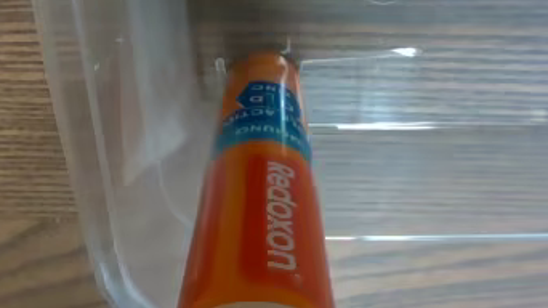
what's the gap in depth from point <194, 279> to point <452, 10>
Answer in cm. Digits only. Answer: 9.7
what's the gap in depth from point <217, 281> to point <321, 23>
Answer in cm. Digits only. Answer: 10.3
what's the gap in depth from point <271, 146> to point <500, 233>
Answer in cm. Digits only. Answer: 10.4
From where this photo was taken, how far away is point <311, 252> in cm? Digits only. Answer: 8.9
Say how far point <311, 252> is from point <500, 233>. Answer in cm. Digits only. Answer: 15.8
